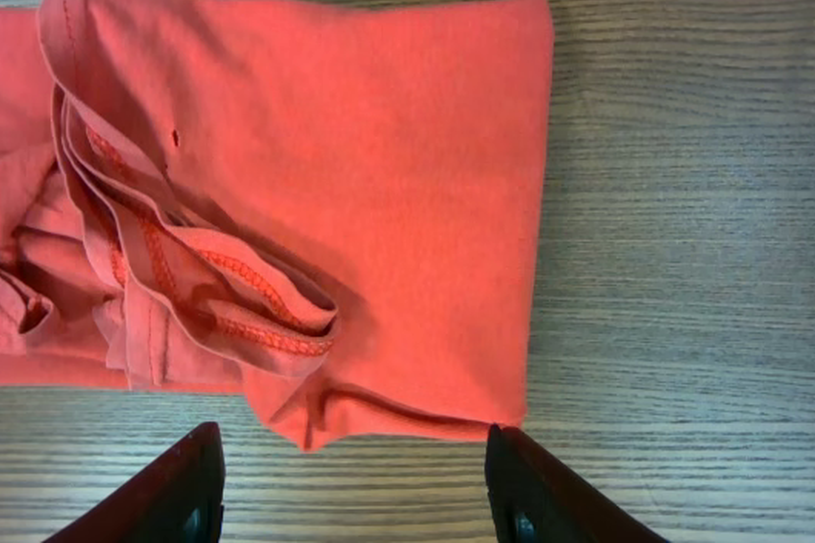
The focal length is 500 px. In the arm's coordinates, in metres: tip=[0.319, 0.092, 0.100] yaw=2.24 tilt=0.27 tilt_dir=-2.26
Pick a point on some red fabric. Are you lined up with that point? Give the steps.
Red fabric: pixel (211, 196)
Where the gripper would land: (380, 324)
Offset right in the picture ≈ -0.059 m
Offset up in the picture ≈ 0.045 m
Picture right, in the arm's axes = (cos(yaw), sin(yaw)) = (cos(2.24), sin(2.24)) = (-0.620, 0.784)
Picture up, in the arm's axes = (-sin(yaw), cos(yaw)) = (-0.784, -0.620)
Move = offset right · picture right + offset up · picture up = -0.059 · (-0.620, 0.784) + 0.045 · (-0.784, -0.620) = (0.001, -0.074) m
New position = tip + move = (0.319, 0.092) + (0.001, -0.074) = (0.320, 0.018) m
Distance to move = √(0.001² + (-0.074)²) = 0.074 m
Lined up (within 0.02 m)? 0.074 ≥ 0.02, so no
